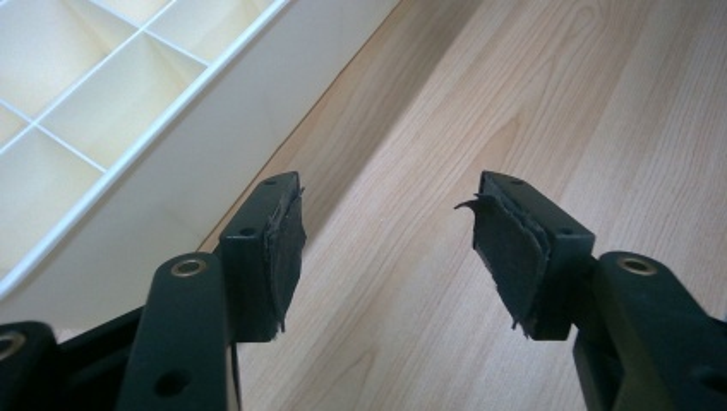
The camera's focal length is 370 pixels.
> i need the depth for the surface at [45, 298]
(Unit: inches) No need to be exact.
I'd estimate 4 inches.
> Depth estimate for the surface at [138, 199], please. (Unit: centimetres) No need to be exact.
Its depth is about 11 centimetres.
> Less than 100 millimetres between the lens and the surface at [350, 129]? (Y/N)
N
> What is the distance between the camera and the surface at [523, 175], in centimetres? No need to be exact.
I'd estimate 19 centimetres.
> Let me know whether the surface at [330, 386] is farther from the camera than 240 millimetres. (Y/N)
N
